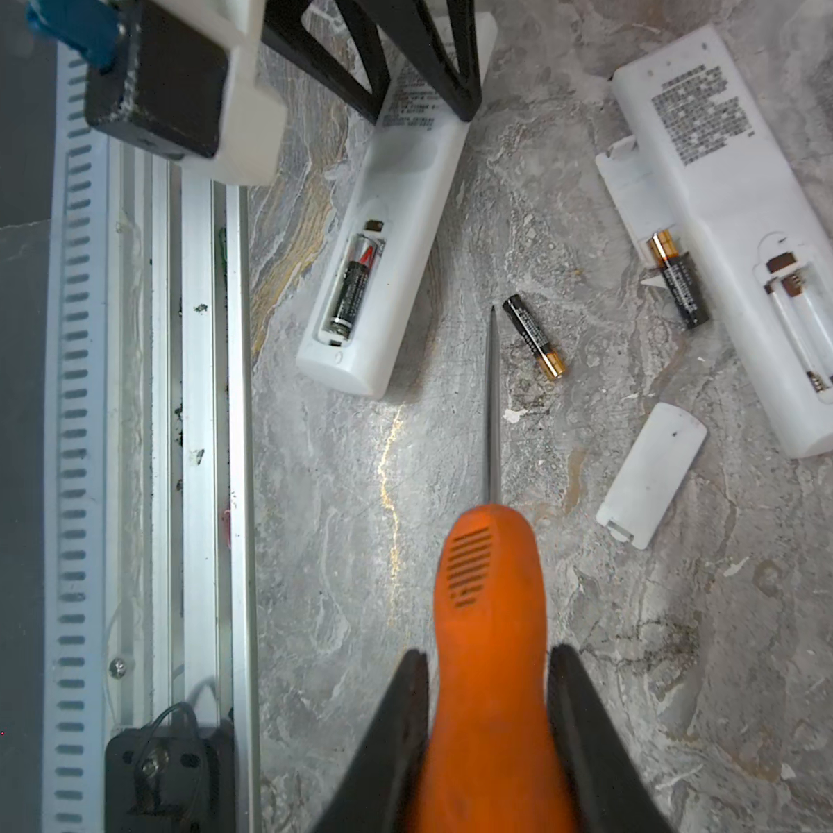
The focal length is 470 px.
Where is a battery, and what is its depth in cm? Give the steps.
Position in the image: (514, 305)
Opposite edges: (509, 297), (559, 377)
Apparent span = √((559 - 509)² + (377 - 297)²) = 94 px
Physical span ≈ 4.3 cm
Depth = focal length × physical span / apparent span = 470 × 4.3 / 94 = 21.5 cm
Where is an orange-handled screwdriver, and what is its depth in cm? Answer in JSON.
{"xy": [491, 776], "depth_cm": 6.4}
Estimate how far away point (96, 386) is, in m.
0.27
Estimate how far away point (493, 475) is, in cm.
22.2
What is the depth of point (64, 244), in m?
0.28
